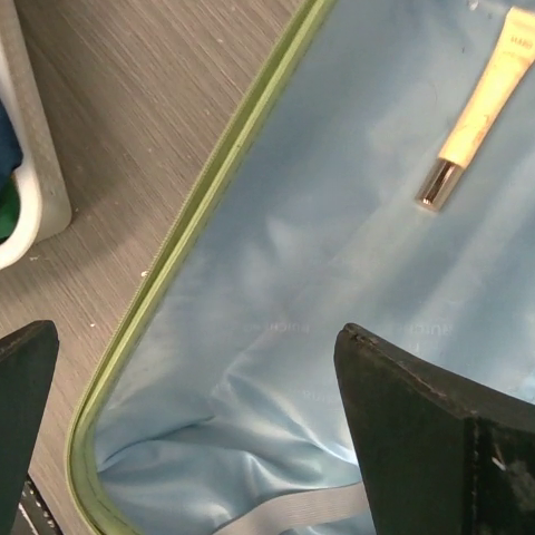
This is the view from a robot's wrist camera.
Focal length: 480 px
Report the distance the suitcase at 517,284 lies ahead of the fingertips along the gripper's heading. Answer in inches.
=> 3.8 in
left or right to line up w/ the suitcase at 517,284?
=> Right
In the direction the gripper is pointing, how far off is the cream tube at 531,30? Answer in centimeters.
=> 20.8 cm
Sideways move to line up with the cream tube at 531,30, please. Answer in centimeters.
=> Right: 19.9 cm
